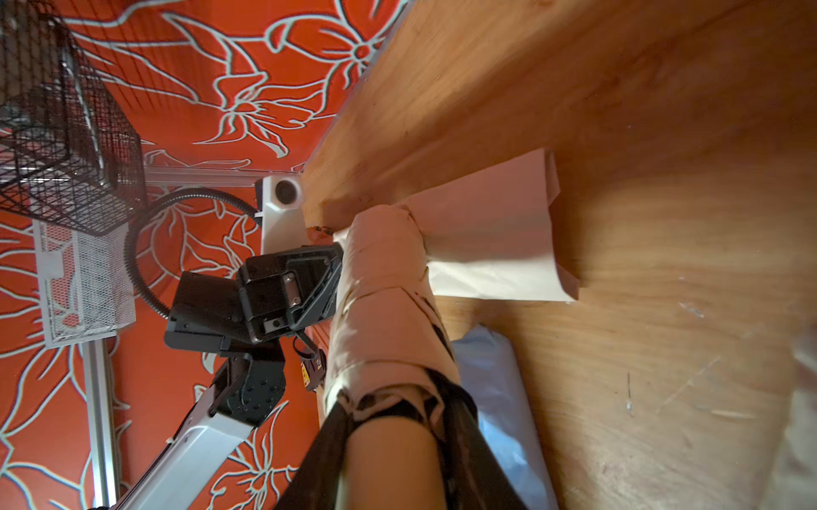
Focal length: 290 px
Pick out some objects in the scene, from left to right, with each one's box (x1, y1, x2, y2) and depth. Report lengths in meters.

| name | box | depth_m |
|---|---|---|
| white mesh basket | [33, 221, 136, 347] | 0.555 |
| light blue plastic package | [451, 326, 558, 510] | 0.175 |

